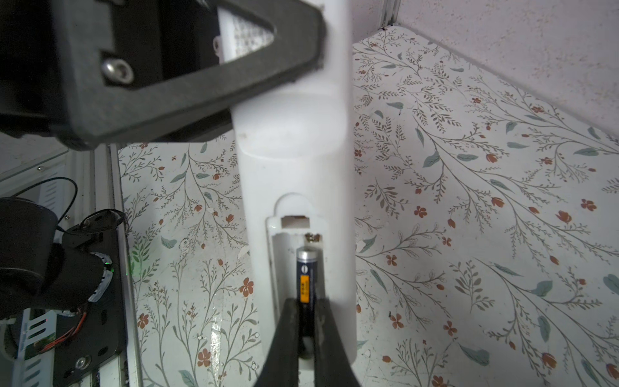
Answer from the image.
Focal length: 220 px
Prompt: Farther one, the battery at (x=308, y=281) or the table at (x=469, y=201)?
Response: the table

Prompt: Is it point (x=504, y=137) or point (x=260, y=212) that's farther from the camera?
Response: point (x=504, y=137)

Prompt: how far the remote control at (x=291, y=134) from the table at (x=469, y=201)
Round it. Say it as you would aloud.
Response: thirteen inches

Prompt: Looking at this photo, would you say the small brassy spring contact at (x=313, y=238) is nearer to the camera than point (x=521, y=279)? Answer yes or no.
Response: yes

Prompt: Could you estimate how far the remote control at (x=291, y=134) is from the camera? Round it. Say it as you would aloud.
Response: three inches

